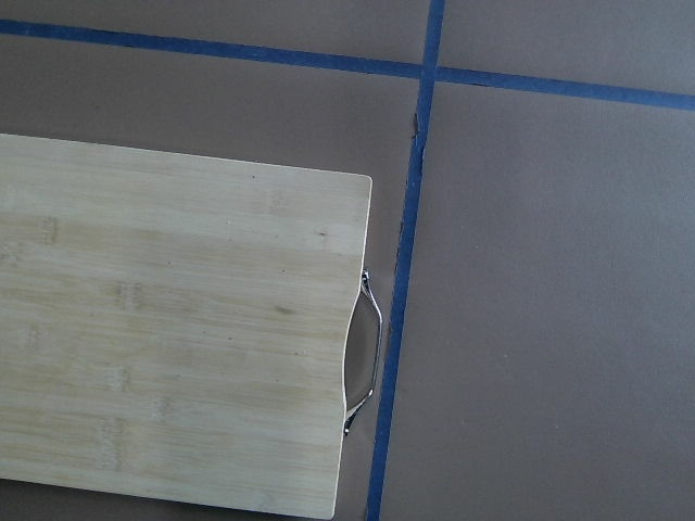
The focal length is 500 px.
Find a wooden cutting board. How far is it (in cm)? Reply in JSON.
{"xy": [179, 290], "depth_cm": 35.1}
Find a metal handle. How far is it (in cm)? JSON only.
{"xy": [365, 290], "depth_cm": 35.8}
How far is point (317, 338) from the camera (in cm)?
35.1
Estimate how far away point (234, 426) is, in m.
0.354
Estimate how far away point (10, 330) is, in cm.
35.0
